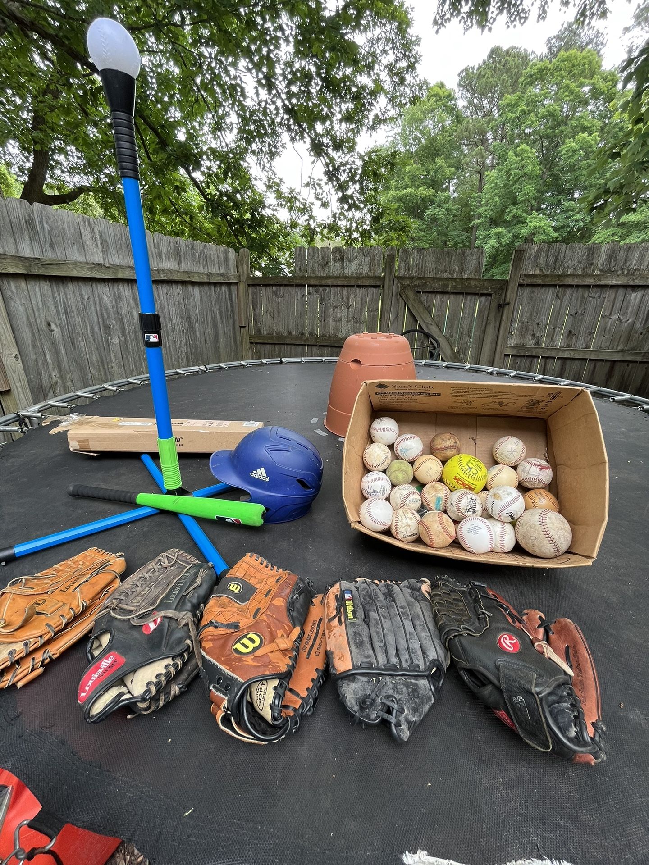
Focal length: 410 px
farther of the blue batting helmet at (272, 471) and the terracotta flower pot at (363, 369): terracotta flower pot
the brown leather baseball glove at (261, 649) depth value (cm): 56.5
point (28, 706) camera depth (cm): 54.8
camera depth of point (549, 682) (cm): 51.5
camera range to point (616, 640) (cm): 64.5
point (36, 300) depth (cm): 160.1
